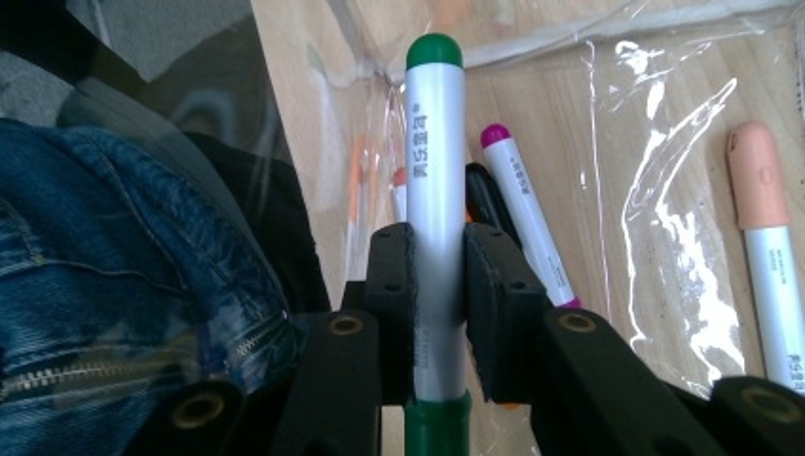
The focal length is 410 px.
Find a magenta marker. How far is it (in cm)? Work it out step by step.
Pixel: (523, 204)
Endpoints: (513, 223), (541, 212)
Size in the image = √((541 - 513)² + (223 - 212)²) = 30 px
Physical size ≈ 1.4 cm
Depth = focal length · physical size / size in the image = 410 · 1.4 / 30 = 19.1 cm
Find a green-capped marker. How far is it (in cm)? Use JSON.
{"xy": [435, 190], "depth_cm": 9.0}
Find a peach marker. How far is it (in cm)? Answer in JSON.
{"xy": [766, 219], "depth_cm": 17.9}
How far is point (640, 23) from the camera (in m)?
0.193
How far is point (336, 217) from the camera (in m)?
0.218
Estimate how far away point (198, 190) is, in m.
0.284
